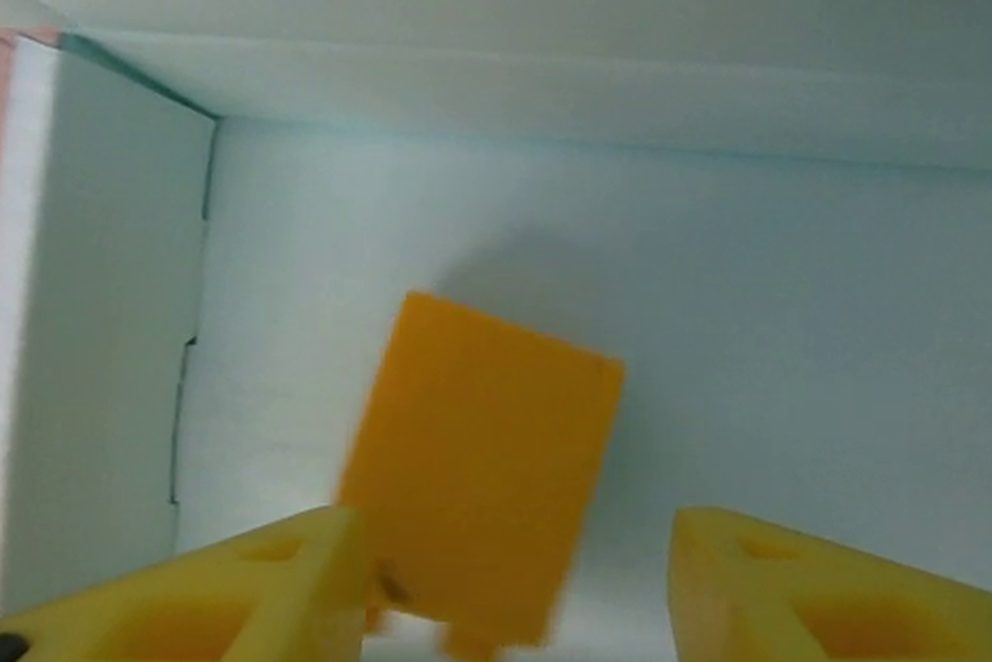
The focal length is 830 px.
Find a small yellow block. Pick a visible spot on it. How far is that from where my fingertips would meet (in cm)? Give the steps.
Where the fingertips would meet: pixel (516, 548), depth ≈ 9.3 cm
Small yellow block: pixel (470, 474), depth ≈ 10.8 cm
Forward = object depth − fingertip depth = 10.8 − 9.3 = 1.5 cm
Right of the fingertips ≈ -0.6 cm
Down from the fingertips ≈ -0.4 cm
Distance = √(forward² + right² + down²) = √(1.5² + (-0.6)² + (-0.4)²) = 1.7 cm
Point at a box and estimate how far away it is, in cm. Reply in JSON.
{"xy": [893, 360], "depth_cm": 12.6}
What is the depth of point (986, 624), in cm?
6.4
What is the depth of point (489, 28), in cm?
8.5
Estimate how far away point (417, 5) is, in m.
0.08
